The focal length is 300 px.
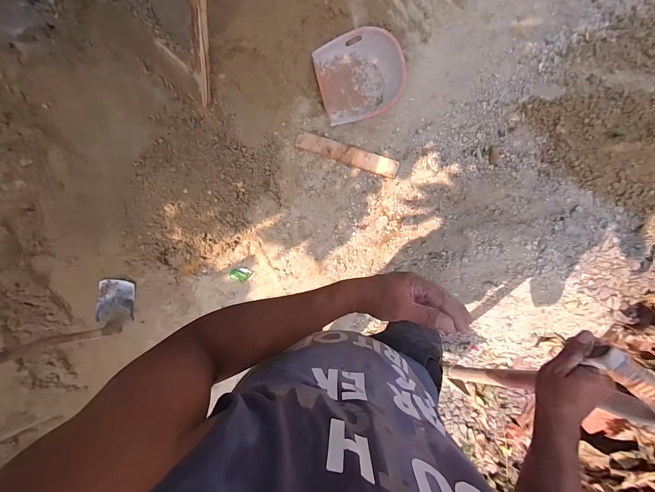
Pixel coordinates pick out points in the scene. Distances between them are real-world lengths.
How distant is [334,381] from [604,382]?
14.37 inches

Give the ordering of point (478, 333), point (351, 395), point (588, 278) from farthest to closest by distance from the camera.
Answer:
1. point (478, 333)
2. point (588, 278)
3. point (351, 395)

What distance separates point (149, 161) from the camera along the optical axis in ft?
4.731

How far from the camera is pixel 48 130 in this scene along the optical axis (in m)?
1.489

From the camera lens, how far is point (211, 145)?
148.8cm

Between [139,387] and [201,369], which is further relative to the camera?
[201,369]

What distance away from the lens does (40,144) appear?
4.791 feet

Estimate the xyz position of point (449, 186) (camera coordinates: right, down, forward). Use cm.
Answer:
(56.8, -27.4, 140.4)

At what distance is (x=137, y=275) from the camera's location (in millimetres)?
1469

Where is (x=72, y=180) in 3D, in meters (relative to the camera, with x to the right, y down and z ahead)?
(-1.243, -0.319, 1.473)

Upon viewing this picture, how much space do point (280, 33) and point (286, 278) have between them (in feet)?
3.866

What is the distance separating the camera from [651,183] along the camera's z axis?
41.44 inches

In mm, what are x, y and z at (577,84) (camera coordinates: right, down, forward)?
(1066, -688, 1288)

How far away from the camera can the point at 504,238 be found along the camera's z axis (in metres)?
1.186

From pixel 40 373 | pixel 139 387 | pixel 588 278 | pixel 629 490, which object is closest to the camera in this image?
pixel 139 387

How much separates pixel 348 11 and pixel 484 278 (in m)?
1.389

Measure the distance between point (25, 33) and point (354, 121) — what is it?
1.707 m

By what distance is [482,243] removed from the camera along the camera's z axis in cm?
123.9

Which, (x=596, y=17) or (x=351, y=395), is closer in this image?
(x=351, y=395)

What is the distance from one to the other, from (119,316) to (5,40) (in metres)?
1.513

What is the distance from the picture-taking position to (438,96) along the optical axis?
4.937ft

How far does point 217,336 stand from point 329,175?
4.063 ft

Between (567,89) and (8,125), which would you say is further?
(8,125)
